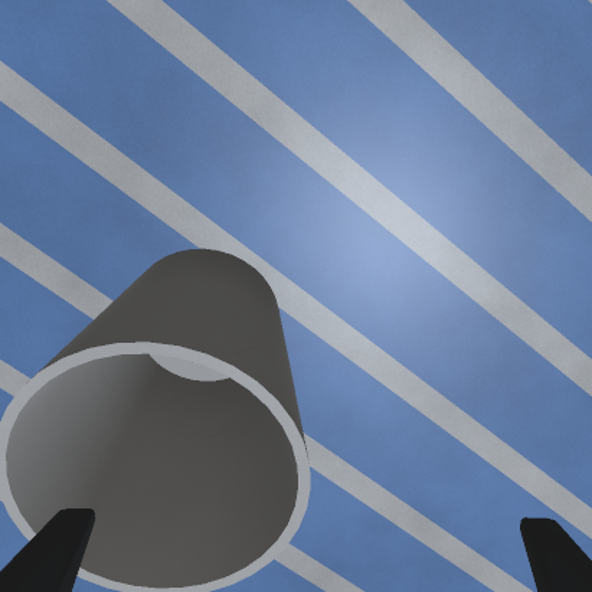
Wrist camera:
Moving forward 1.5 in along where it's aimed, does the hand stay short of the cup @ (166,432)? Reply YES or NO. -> YES.
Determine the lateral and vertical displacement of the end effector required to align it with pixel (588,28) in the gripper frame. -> Right by 3.3 in and up by 2.9 in.
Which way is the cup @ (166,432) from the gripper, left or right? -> Left.
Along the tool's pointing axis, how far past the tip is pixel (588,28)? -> About 4.8 in.
